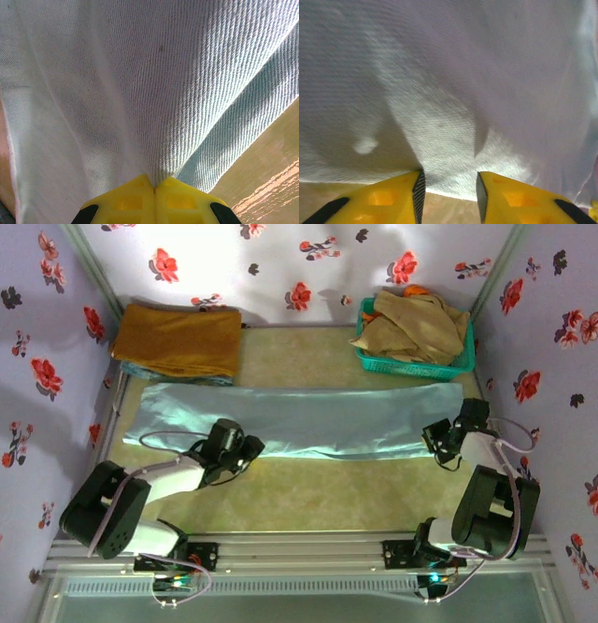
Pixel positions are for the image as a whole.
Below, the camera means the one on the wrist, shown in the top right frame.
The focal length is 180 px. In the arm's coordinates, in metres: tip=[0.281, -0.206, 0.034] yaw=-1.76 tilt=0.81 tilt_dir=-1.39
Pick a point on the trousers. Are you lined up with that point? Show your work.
Trousers: at (448, 117)
Where the gripper would land, going straight down: (434, 160)
Offset right in the image ≈ 0.014 m
Offset up in the image ≈ 0.022 m
Image right, in the arm's axes = (cos(yaw), sin(yaw)) = (cos(-1.76), sin(-1.76)) = (-0.188, -0.982)
Image up, in the arm's axes = (-sin(yaw), cos(yaw)) = (0.982, -0.188)
Move = offset right × image right + offset up × image up = 0.014 × (-0.188, -0.982) + 0.022 × (0.982, -0.188) = (0.019, -0.018) m
Goal = tip + move = (0.281, -0.206) + (0.019, -0.018) = (0.300, -0.224) m
Distance to move = √(0.019² + (-0.018)²) = 0.026 m
Lined up (within 0.02 m)? 0.026 ≥ 0.02, so no
